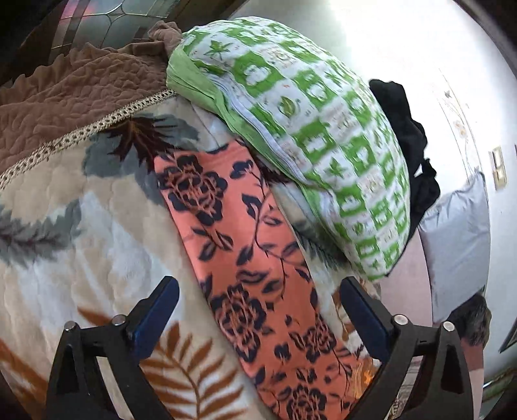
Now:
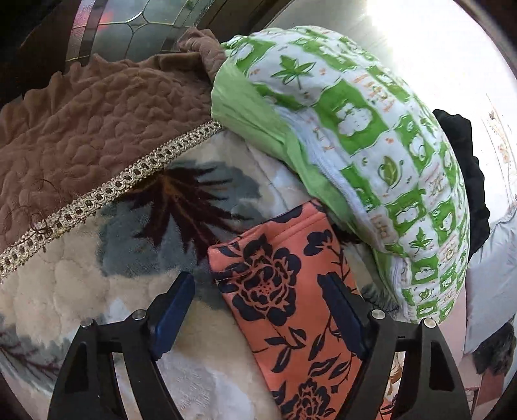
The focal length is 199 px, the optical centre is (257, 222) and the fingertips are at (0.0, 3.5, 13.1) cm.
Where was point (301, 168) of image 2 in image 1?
[224, 114]
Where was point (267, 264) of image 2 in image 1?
[196, 175]
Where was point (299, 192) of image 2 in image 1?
[228, 135]
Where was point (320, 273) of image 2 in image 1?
[244, 193]
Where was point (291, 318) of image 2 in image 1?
[218, 223]
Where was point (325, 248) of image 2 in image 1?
[248, 173]
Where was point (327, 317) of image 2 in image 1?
[253, 230]
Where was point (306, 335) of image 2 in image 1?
[233, 242]
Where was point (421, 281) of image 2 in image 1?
[350, 213]
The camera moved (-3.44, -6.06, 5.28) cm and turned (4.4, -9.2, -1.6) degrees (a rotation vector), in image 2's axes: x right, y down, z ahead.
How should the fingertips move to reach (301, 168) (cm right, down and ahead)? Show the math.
In image 1: (224, 114)
Lens distortion: too large to triangulate
Estimated depth: about 14.6 cm
Right of the camera: about 3.3 cm
Down from the camera: about -4.2 cm
Offset = (right, down, depth) - fingertips = (3.3, -4.2, 14.6) - (0.0, 3.5, 13.1) = (3.3, -7.7, 1.5) cm
Would the fingertips close on that exact spot? no
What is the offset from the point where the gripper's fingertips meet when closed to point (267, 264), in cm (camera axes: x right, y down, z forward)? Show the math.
In image 1: (196, 175)
Lens distortion: small
With the camera's turn undone = (196, 175) rotated by (-4.4, 9.2, 1.6) degrees = (231, 191)
Shift in y = 191 - 264 = -73 px
Pixels from centre = 191 - 222 = -31 px
Depth = (focal length * move down - pixels from centre * move ahead) / shift = (199 * (-6.06) - (-31) * 5.28) / (-73) = (-1205.94 - (-163.68)) / (-73) = -1042.26 / (-73) = 14.3 cm
Right of the camera = (x - centre x) * depth / focal length = (267 - 257) * 14.3 / 199 = 0.7 cm
Down from the camera = (y - centre y) * depth / focal length = (264 - 222) * 14.3 / 199 = 3.0 cm
Offset = (right, down, depth) - fingertips = (0.7, 3.0, 14.3) - (0.0, 3.5, 13.1) = (0.7, -0.5, 1.2) cm
Would the fingertips close on that exact spot? maybe
